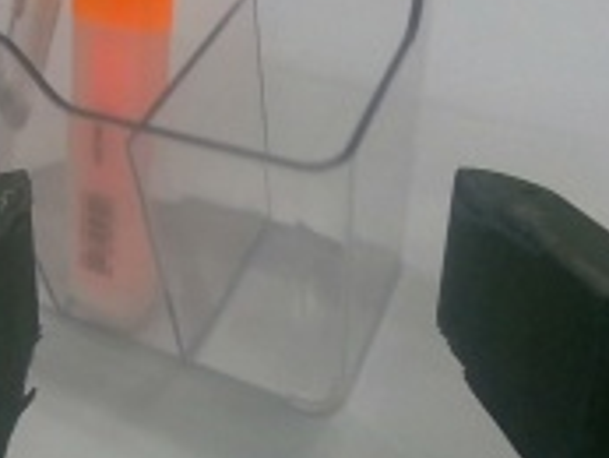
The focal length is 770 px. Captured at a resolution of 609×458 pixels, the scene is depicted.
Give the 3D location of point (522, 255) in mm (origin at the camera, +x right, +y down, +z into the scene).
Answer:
(24, 3, 90)

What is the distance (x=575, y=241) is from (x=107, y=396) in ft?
0.476

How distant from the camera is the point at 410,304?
220mm

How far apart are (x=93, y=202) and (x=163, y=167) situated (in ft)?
0.094

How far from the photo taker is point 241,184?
141 mm

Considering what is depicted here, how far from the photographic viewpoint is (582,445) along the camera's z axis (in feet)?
0.272

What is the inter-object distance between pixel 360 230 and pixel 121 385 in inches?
3.33

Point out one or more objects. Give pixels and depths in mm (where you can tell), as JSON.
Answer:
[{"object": "pale pen", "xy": [29, 5], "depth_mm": 166}, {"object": "clear plastic organizer", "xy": [322, 269]}, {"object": "orange marker", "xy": [121, 22], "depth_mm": 172}]

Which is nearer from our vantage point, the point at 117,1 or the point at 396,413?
the point at 117,1

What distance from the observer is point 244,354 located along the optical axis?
0.189 m

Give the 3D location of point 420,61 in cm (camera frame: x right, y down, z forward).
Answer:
(2.4, -3.6, 16.9)

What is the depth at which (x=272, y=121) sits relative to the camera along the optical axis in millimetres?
206

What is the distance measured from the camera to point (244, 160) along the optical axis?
136 millimetres

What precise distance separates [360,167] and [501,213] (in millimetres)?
47

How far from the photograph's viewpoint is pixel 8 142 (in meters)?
0.160

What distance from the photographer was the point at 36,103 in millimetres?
146

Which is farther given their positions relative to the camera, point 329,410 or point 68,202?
point 329,410

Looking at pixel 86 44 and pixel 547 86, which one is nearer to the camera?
pixel 86 44
